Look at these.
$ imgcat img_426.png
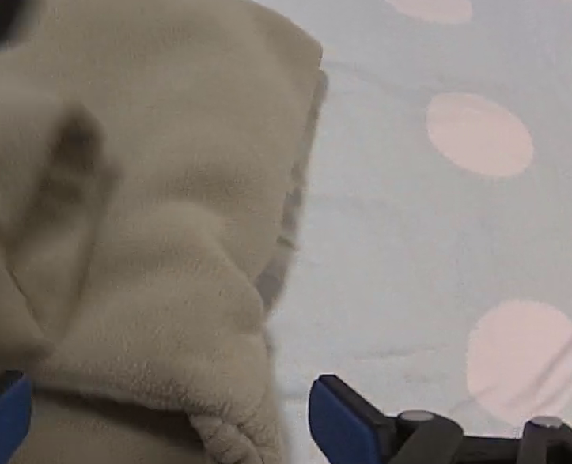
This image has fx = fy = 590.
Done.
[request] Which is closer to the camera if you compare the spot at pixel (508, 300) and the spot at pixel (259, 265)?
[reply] the spot at pixel (259, 265)
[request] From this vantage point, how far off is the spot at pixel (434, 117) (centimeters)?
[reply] approx. 34.8 cm
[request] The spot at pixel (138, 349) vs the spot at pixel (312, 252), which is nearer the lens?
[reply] the spot at pixel (138, 349)
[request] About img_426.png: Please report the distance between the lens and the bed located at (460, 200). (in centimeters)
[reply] approx. 31.2 cm
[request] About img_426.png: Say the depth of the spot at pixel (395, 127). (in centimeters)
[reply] approx. 33.9 cm
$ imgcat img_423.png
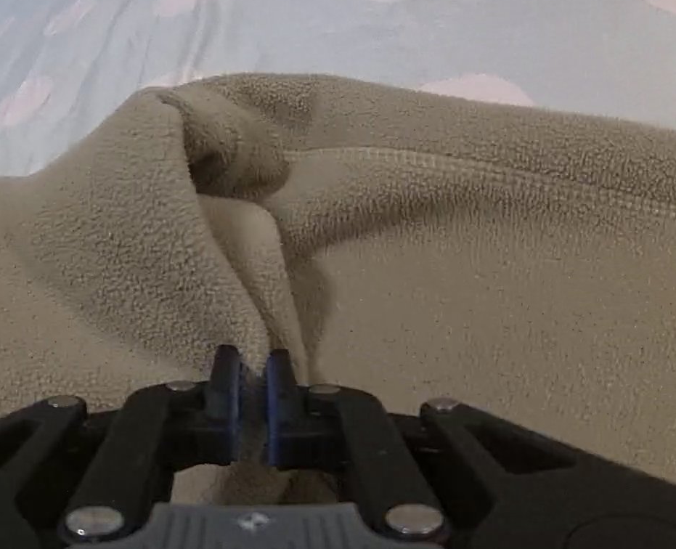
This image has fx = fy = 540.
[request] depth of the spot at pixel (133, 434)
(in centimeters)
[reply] approx. 7.7 cm
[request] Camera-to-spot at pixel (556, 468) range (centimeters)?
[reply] approx. 7.4 cm
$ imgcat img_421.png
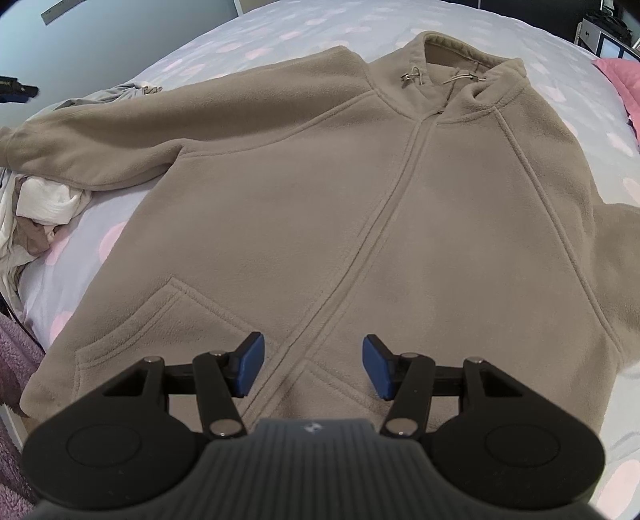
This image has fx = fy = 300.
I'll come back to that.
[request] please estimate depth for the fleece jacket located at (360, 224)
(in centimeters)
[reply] approx. 25.1 cm
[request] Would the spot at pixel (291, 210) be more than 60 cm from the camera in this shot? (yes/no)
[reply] no
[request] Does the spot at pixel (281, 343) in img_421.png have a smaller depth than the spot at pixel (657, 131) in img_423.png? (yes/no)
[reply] no
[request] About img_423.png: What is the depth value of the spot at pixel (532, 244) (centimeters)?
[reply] approx. 15.1 cm
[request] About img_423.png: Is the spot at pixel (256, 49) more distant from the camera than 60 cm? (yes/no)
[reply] no
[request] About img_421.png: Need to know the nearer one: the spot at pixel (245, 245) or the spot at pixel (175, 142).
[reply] the spot at pixel (245, 245)
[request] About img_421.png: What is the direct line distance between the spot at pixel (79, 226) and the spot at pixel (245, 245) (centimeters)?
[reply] approx. 32.5 cm
